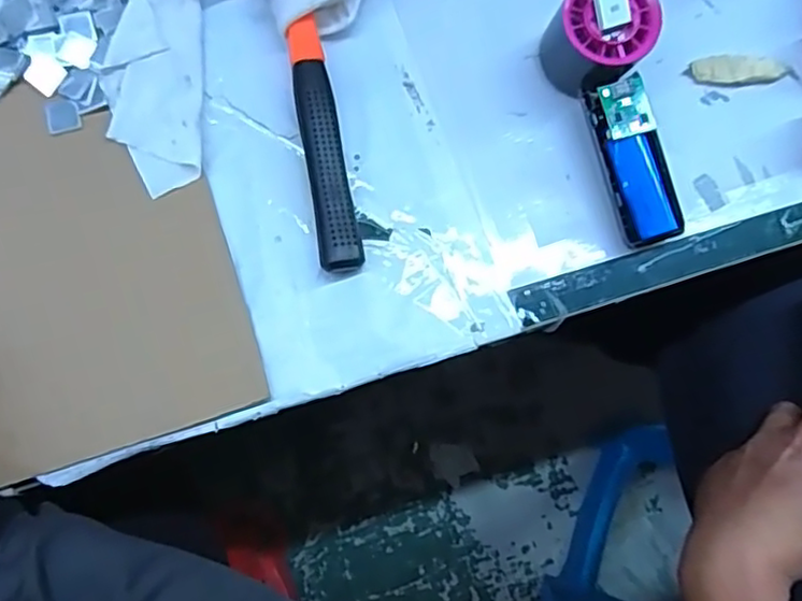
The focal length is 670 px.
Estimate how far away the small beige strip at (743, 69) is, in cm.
43.1
